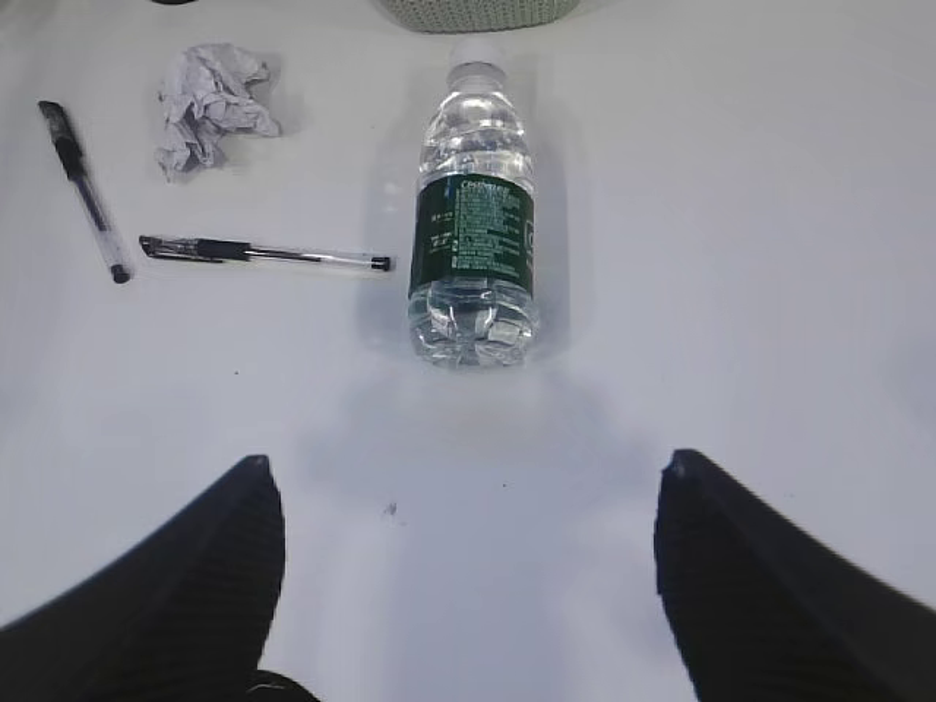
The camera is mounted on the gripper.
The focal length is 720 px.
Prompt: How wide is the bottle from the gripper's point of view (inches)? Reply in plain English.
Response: The width across the bottle works out to 2.2 inches.

